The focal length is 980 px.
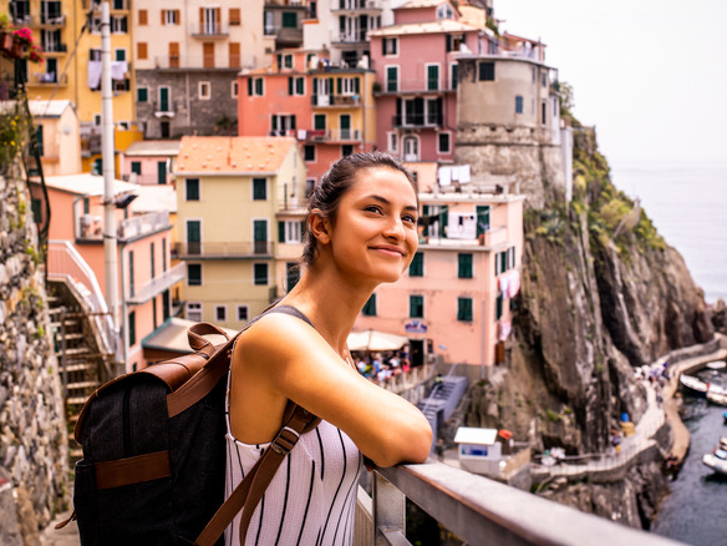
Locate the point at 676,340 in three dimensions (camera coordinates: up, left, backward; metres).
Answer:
(-4.77, -22.02, -68.61)

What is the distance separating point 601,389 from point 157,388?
4529 cm

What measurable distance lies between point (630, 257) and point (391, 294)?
2984 centimetres

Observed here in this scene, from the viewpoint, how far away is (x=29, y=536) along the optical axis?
344 inches

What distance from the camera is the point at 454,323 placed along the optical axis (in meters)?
36.2

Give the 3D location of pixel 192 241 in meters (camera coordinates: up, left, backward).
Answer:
(1.28, 6.92, -39.74)

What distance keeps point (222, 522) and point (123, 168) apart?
46.5m

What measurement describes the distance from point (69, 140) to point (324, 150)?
1790 cm

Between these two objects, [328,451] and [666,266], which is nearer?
[328,451]

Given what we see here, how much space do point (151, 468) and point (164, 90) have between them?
175ft

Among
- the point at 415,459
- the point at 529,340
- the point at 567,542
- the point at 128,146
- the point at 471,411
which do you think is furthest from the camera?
the point at 128,146

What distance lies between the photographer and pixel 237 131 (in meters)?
52.7

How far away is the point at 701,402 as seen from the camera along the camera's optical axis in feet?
198

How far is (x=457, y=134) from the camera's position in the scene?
154 feet

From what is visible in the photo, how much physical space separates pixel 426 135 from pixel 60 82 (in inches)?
747

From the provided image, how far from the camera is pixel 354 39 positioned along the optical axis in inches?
2016

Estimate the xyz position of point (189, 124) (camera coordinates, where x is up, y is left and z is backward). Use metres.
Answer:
(8.14, 9.50, -53.81)

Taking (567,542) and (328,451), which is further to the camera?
(328,451)

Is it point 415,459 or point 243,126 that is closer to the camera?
point 415,459

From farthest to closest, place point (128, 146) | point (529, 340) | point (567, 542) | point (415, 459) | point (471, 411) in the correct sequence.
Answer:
point (128, 146)
point (529, 340)
point (471, 411)
point (415, 459)
point (567, 542)

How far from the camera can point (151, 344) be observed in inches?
1070

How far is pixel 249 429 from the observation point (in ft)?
8.22

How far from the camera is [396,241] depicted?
2651 millimetres
